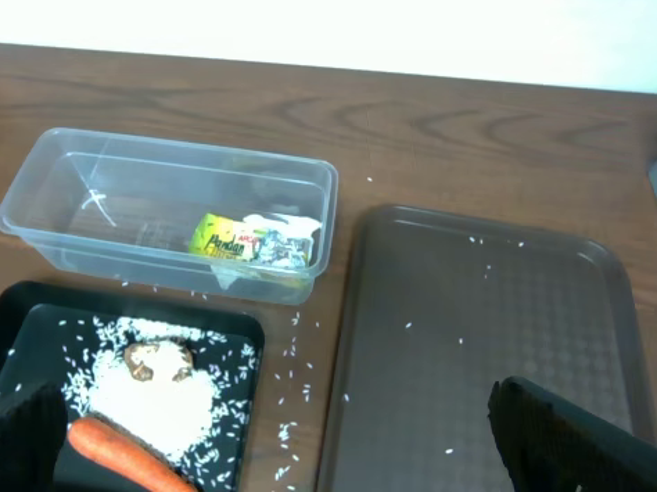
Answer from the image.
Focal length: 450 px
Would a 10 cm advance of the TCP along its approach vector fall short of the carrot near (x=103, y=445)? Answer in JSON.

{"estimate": true}

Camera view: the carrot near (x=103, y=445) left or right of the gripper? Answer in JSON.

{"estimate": "left"}

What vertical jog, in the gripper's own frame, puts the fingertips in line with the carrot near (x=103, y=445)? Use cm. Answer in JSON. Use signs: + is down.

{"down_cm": 26.1}

